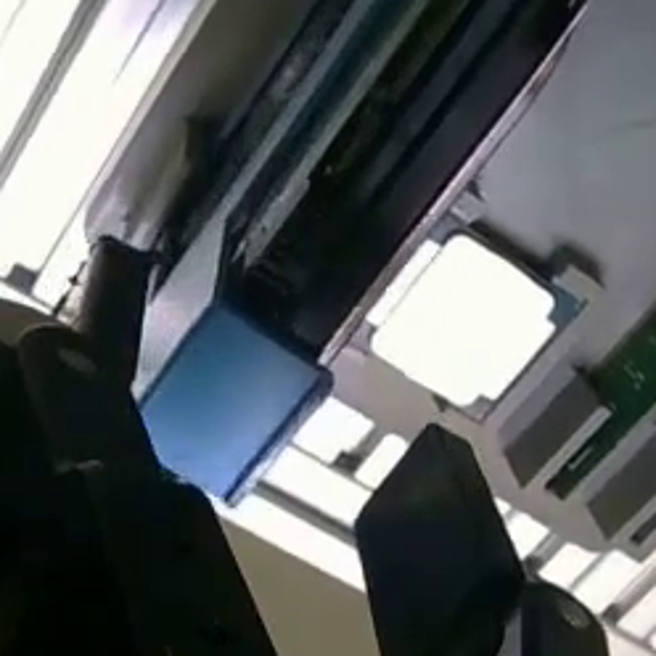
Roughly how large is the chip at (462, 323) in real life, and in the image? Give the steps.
Real span ≈ 4.1 cm
Endpoints: (420, 383), (506, 262)
Apparent span = √((506 - 420)² + (383 - 262)²) = 148 px
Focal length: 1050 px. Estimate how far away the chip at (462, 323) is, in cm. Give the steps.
Distance from the camera = focal length · real span / apparent span = 1050 · 4.1 / 148 = 29.1 cm
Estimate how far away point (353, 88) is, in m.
0.140
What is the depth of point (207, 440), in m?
0.152
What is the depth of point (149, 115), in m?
0.277
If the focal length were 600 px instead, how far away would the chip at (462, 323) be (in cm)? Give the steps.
Distance from the camera = focal length · real span / apparent span = 600 · 4.1 / 148 = 16.6 cm
